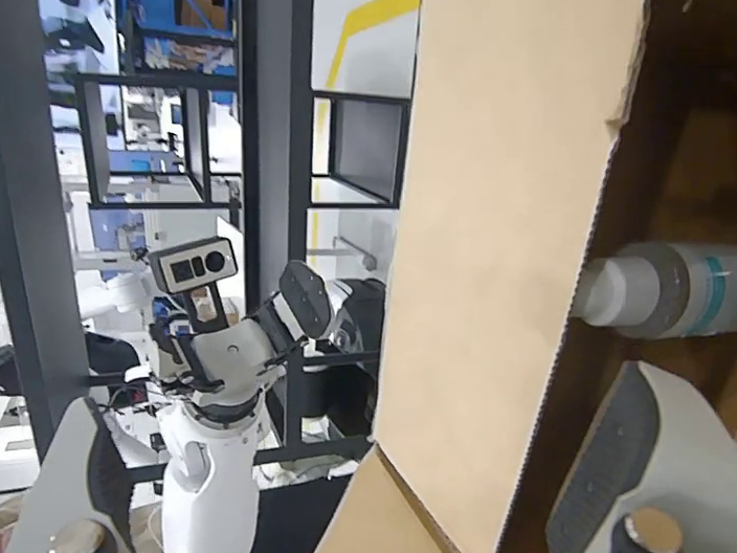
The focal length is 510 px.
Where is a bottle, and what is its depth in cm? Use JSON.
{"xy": [656, 290], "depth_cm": 17.9}
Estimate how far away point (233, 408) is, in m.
0.437
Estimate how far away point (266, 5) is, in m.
0.683
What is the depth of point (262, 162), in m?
0.823
